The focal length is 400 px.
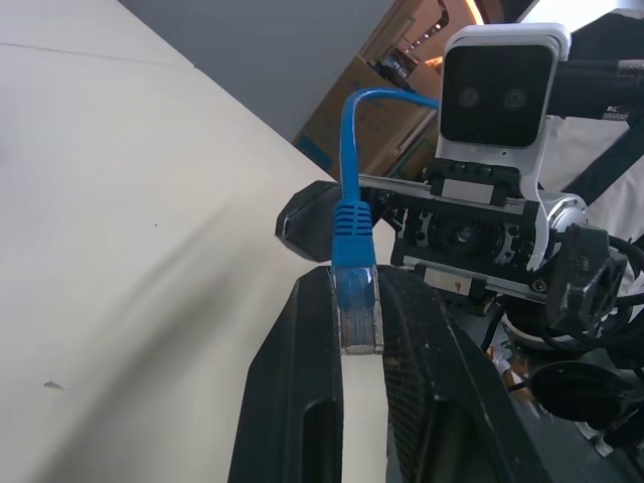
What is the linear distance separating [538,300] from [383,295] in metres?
0.095

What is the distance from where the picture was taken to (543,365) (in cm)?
26.5

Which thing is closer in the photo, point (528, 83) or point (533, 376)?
point (528, 83)

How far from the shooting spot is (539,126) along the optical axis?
14.7 cm

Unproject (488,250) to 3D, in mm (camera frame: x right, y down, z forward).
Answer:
(65, 3, 155)

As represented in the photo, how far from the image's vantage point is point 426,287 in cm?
8.4

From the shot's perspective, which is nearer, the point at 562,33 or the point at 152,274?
the point at 562,33

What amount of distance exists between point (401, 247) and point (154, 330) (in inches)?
5.12

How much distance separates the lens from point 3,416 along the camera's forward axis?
0.440 feet

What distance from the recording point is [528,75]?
14.0 centimetres

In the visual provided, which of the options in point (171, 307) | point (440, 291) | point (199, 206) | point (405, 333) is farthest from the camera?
point (199, 206)

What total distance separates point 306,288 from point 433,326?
0.028 metres

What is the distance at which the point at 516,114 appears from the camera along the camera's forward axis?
0.149m

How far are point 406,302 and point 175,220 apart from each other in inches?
9.16

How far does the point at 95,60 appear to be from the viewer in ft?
1.213

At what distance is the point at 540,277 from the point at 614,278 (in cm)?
2.3

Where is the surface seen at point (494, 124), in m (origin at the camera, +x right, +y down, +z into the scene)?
(0.068, -0.047, 0.154)

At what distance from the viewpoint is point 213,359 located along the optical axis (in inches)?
8.32

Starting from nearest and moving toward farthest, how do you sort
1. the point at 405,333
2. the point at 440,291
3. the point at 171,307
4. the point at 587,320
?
1. the point at 405,333
2. the point at 587,320
3. the point at 440,291
4. the point at 171,307

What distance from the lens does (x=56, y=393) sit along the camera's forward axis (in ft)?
0.491

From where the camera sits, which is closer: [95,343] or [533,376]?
[95,343]

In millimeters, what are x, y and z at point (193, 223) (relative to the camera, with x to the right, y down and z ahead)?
(-93, -14, 287)

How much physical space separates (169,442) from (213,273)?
118 millimetres
